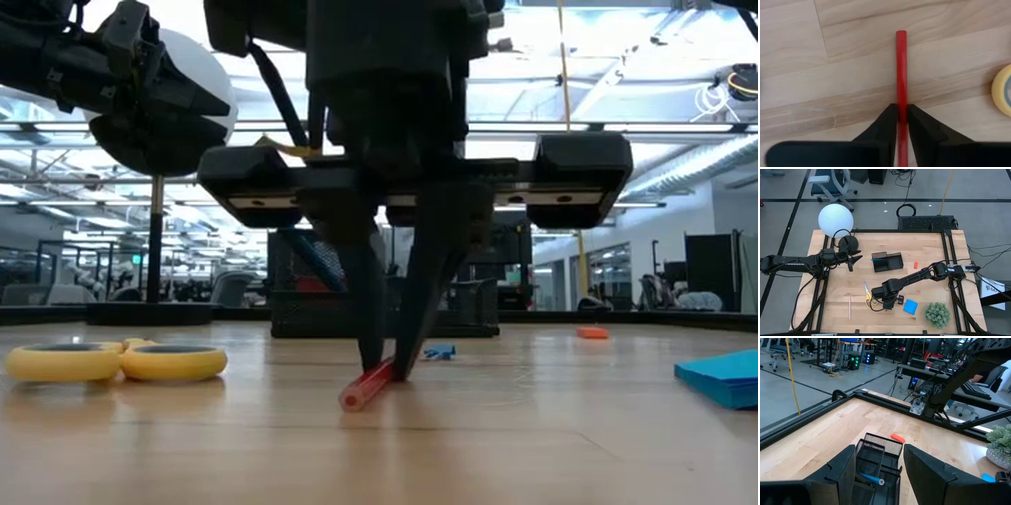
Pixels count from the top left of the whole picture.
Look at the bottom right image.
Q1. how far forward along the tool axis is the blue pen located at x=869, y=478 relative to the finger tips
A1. Counting only the direction the gripper points, the blue pen located at x=869, y=478 is ahead of the jaw tips by 8.0 cm.

